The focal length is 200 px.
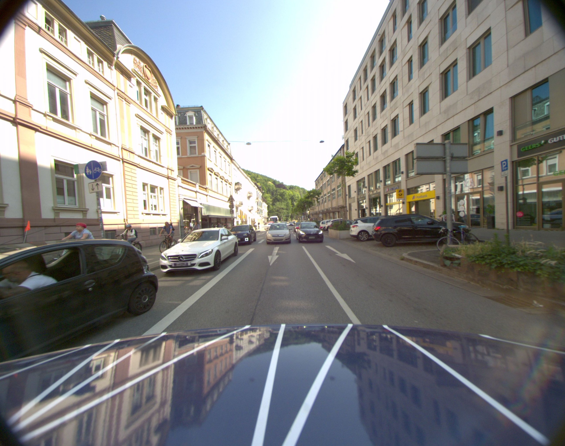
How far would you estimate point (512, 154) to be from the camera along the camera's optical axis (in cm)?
1135

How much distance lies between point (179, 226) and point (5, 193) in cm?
1187

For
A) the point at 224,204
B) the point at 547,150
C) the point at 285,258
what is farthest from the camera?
the point at 224,204

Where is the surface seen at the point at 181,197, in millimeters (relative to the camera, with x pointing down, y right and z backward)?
(-2715, -10081, -19652)

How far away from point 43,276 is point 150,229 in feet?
44.6

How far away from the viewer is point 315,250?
1089cm

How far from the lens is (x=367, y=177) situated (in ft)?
102

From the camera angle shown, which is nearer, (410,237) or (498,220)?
(410,237)

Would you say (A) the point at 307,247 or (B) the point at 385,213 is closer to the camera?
(A) the point at 307,247

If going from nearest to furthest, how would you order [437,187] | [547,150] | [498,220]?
[547,150] < [498,220] < [437,187]

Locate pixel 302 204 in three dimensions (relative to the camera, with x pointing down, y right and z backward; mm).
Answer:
(-4794, 4489, -46109)

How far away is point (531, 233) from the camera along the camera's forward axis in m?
10.5

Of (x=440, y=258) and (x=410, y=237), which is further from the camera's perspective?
(x=410, y=237)

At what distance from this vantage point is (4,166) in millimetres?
7378

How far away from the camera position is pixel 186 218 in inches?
935

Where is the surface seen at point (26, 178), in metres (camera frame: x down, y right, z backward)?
(-1.87, -10.28, -7.93)

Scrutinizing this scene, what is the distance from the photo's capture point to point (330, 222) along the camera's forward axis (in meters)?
24.6

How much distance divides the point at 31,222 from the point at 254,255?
358 inches

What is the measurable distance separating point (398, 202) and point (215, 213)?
940 inches

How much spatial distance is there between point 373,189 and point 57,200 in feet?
105

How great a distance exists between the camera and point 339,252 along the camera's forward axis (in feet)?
34.2

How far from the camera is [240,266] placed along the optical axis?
7.77 metres

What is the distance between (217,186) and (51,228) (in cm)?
2349
